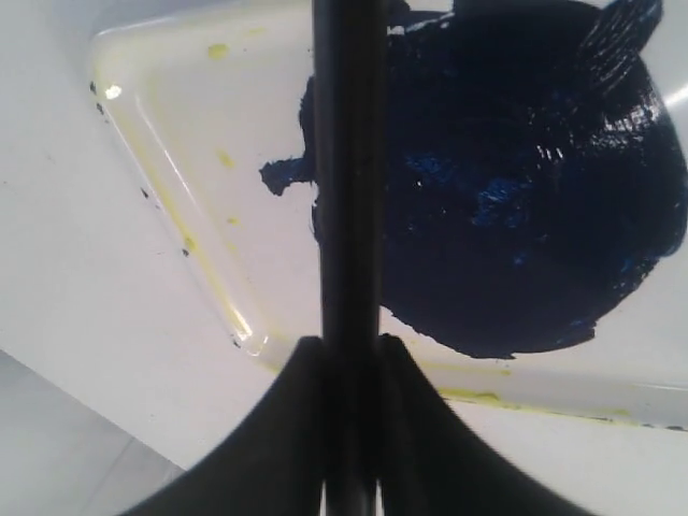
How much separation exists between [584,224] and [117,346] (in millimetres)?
310

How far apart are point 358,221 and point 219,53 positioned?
4.75 inches

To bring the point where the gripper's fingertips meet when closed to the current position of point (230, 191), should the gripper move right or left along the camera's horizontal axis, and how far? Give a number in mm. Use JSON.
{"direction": "left", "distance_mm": 50}

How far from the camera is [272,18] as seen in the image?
0.162m

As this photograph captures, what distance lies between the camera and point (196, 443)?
43.6 centimetres

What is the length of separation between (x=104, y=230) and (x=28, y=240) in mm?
66

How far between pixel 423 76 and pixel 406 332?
127 mm

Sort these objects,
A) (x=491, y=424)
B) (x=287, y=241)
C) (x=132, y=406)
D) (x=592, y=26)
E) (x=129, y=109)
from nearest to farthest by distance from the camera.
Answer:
(x=592, y=26) < (x=129, y=109) < (x=287, y=241) < (x=491, y=424) < (x=132, y=406)

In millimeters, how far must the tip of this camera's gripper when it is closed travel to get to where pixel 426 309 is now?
118

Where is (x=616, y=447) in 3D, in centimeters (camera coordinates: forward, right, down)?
(25.6, 13.0, 10.2)

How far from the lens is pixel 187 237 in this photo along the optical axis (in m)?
0.246

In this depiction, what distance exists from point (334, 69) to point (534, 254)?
0.140 metres

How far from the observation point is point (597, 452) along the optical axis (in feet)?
0.862

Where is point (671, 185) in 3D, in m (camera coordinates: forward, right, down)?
(0.161, 0.098, -0.014)

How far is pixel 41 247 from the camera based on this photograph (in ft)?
1.019

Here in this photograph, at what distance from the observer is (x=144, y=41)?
182 millimetres

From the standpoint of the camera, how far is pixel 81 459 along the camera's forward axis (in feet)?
1.608

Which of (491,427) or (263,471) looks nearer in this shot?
(263,471)

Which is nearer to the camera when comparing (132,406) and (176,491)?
(176,491)

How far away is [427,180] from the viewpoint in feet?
0.617

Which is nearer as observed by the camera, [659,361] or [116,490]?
[659,361]

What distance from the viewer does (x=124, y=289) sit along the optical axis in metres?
0.312

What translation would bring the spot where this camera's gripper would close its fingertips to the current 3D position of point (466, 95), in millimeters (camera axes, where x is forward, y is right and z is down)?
(44, 36, -75)

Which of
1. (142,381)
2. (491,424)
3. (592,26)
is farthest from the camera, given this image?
(142,381)

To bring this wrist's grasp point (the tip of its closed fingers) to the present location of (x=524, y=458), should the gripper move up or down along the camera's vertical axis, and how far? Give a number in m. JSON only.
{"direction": "down", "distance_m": 0.090}

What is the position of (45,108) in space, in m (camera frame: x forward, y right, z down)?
(0.233, -0.129, -0.055)

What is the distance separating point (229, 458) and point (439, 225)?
5.56 inches
